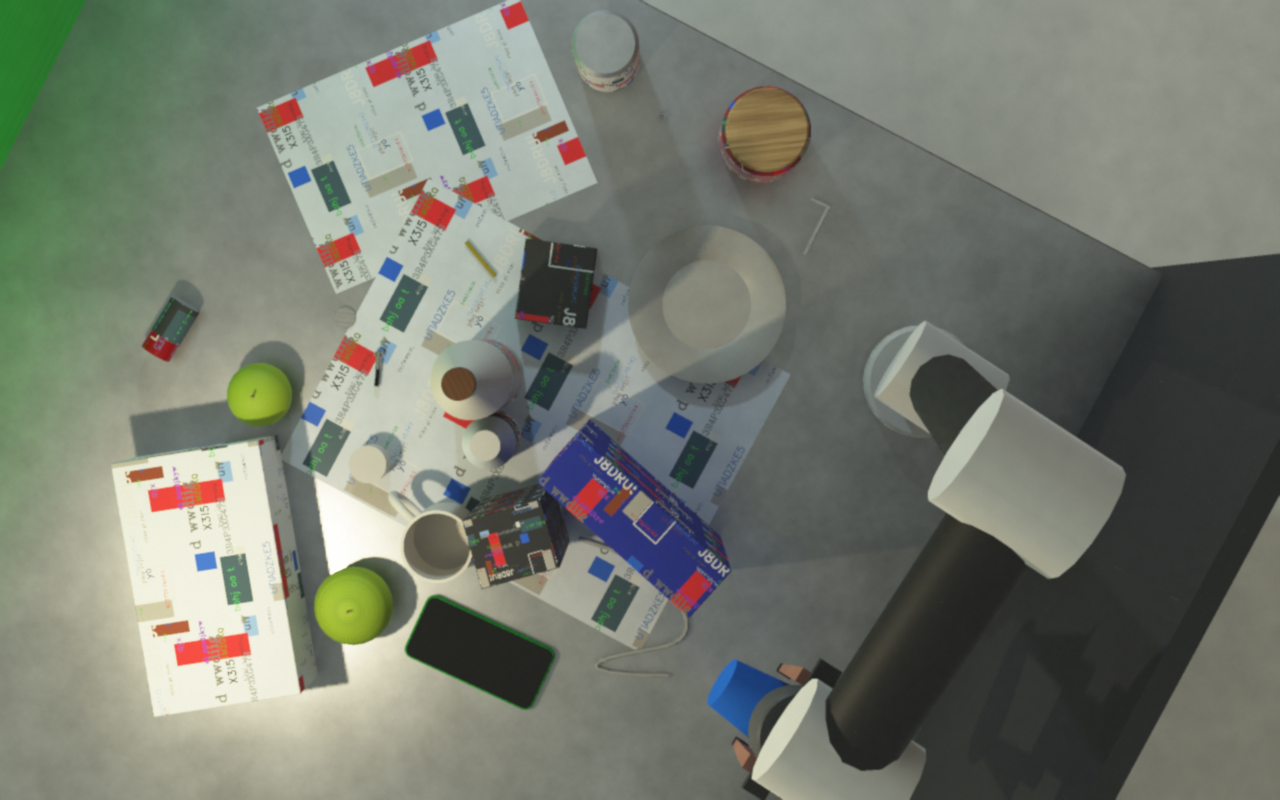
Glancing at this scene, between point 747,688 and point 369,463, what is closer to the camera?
point 747,688

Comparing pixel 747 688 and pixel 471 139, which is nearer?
pixel 747 688

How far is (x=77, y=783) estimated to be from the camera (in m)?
2.010

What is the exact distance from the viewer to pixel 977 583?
49.80 inches

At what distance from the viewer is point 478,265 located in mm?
1984

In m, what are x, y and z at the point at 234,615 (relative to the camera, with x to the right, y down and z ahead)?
(-0.406, 0.216, 1.901)

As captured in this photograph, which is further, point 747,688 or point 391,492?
point 391,492

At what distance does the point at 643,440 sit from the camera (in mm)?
1990

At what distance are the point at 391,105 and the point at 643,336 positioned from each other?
0.356m

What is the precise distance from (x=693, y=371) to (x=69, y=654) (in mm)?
723

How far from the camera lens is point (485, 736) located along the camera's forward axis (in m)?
2.005

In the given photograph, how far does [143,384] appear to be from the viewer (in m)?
1.992

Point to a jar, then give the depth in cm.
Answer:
[764, 134], 185.8 cm

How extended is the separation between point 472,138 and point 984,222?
1.773 feet

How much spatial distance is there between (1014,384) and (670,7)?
884 mm

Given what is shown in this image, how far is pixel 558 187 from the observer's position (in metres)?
1.980

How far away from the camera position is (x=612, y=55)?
1.853 metres

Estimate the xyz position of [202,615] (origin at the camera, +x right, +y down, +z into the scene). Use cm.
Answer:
(-43.8, 21.6, 190.1)
